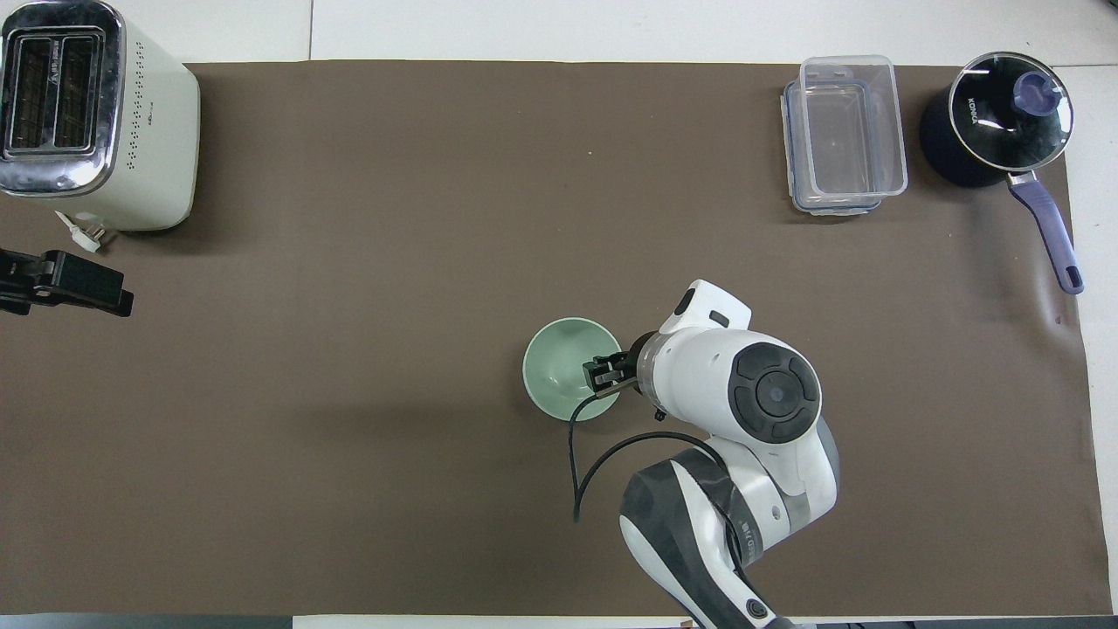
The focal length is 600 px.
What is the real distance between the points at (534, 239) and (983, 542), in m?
0.747
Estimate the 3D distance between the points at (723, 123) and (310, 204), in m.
0.621
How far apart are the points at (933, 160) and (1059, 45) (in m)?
0.290
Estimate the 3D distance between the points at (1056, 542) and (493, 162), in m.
0.945
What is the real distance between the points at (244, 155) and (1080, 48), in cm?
126.6
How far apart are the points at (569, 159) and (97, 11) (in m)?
0.609
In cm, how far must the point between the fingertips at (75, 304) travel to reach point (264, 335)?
33.5
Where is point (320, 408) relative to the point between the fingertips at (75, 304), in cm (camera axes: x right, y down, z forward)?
8.2, 14.1, 32.4
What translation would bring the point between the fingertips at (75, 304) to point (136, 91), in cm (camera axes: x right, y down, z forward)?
-10.6, -26.8, 22.4
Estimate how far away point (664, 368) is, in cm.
51.8
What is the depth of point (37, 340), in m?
0.853
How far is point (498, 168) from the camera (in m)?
0.885
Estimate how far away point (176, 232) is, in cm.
87.2
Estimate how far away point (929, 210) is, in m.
0.879
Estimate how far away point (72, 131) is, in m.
0.736
